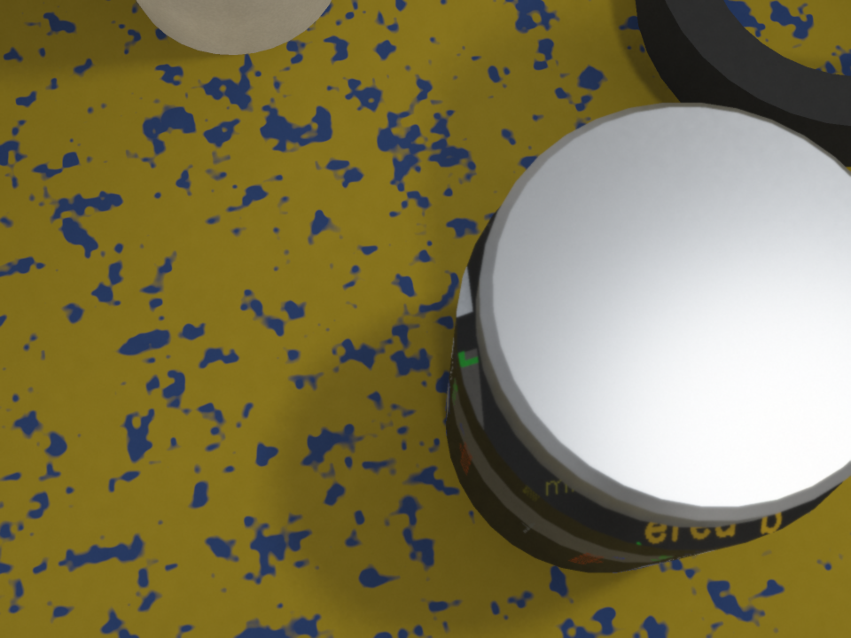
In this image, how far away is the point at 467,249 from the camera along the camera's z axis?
273 mm

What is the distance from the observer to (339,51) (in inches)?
11.43

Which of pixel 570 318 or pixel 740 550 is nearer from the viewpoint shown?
pixel 570 318

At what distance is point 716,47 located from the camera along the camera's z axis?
0.866ft

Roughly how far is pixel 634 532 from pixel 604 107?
15.6 centimetres

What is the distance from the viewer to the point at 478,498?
22.9cm

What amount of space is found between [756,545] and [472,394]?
117 mm

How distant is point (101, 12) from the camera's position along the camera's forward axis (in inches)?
11.57

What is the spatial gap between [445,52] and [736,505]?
0.182m

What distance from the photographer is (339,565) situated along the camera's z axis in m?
0.248

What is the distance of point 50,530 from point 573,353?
159mm

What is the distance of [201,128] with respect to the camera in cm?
28.3

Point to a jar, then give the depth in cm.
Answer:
[657,340], 15.4 cm

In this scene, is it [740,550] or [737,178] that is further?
[740,550]

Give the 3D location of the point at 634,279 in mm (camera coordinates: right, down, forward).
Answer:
(33, -6, 157)

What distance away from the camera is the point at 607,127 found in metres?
0.165

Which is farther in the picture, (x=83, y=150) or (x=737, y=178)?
(x=83, y=150)

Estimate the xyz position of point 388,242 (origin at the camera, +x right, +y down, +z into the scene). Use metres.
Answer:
(-0.010, -0.021, 0.273)
